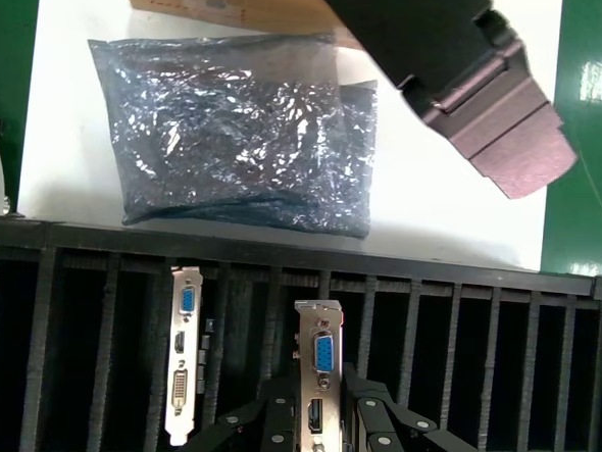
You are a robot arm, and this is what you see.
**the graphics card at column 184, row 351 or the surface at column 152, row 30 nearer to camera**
the graphics card at column 184, row 351

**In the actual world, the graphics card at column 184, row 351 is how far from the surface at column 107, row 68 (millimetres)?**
257 millimetres

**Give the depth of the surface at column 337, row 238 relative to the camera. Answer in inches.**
17.1 inches

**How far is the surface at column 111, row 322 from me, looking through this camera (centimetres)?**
28.9 centimetres

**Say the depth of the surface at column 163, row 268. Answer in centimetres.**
28.5 centimetres

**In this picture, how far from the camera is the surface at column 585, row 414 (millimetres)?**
366 millimetres

